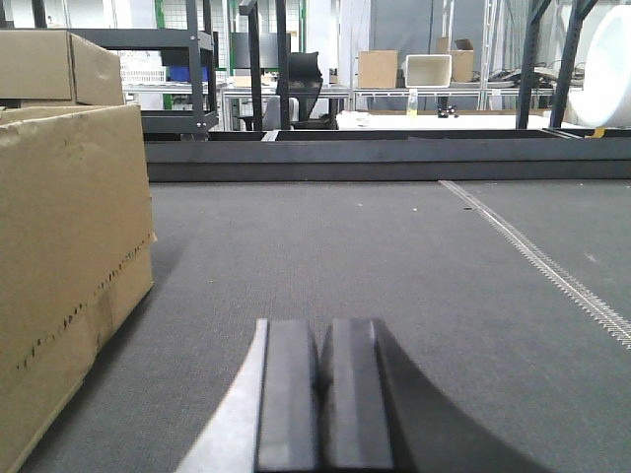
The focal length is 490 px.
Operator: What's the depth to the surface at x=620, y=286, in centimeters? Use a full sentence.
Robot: The surface at x=620, y=286 appears at a camera distance of 53.0 cm.
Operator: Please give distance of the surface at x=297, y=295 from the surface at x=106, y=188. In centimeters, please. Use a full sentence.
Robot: The direct distance between the surface at x=297, y=295 and the surface at x=106, y=188 works out to 21.5 cm.
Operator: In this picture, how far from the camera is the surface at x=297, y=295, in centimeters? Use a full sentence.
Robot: Measured from the camera, the surface at x=297, y=295 is 51.8 cm away.
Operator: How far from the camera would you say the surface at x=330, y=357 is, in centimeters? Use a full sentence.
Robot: By my estimate, the surface at x=330, y=357 is 9.7 cm from the camera.
